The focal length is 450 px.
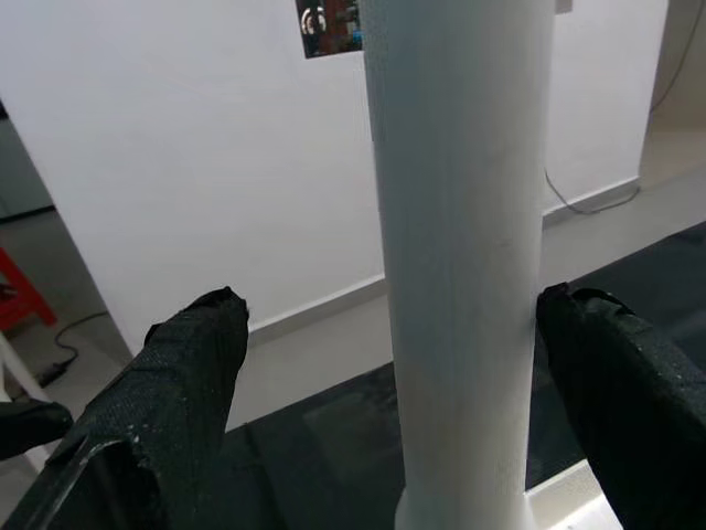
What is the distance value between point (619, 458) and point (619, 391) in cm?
1.1

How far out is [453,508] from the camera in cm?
12.2

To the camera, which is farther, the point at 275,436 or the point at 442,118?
the point at 275,436

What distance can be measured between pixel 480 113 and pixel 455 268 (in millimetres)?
31

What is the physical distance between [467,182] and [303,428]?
23.7 centimetres

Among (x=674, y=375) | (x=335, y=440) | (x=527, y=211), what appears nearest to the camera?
(x=674, y=375)

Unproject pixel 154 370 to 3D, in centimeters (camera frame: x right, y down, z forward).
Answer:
(-3.1, 1.7, 6.9)

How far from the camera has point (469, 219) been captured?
8.6 cm

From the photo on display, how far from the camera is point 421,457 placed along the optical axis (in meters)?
0.12

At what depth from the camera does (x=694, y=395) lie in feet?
0.20

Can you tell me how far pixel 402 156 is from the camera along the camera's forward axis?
8.5cm

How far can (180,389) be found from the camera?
0.07 metres

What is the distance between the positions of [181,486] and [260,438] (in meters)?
0.23

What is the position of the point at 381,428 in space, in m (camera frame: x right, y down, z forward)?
(0.016, 0.105, 0.272)

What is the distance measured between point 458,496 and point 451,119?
99mm

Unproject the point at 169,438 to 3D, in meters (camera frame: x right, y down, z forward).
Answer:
(-0.027, 0.026, 0.064)

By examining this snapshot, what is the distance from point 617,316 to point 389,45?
6.5cm

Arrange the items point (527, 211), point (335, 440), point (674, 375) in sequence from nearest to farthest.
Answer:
point (674, 375), point (527, 211), point (335, 440)

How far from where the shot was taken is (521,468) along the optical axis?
0.410 ft

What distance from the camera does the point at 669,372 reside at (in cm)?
6.6

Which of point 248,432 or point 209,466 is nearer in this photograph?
point 209,466

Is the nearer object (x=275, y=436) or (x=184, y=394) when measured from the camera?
(x=184, y=394)

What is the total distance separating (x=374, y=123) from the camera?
0.09 metres
